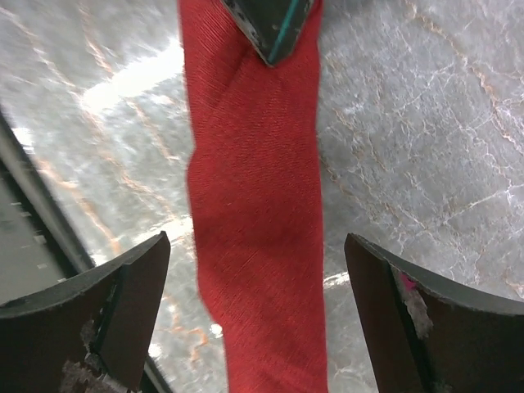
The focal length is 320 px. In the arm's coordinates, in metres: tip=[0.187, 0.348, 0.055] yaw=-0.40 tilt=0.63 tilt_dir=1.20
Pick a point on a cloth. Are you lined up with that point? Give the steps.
Cloth: at (254, 176)
Where the gripper would land, going straight down: (256, 235)
Error right in the image ≈ -0.002 m
Error up in the image ≈ 0.030 m
Image right, in the arm's axes = (cos(yaw), sin(yaw)) = (cos(-0.40), sin(-0.40)) = (0.921, -0.389)
Image up, in the arm's axes = (-sin(yaw), cos(yaw)) = (0.389, 0.921)
Move = error right * image right + error up * image up = -0.002 * (0.921, -0.389) + 0.030 * (0.389, 0.921) = (0.010, 0.028) m
Goal = tip + move = (0.187, 0.348) + (0.010, 0.028) = (0.197, 0.376) m
Length of the move = sqrt(0.010^2 + 0.028^2) = 0.030 m
Lined up (within 0.02 m)? 0.030 >= 0.02, so no
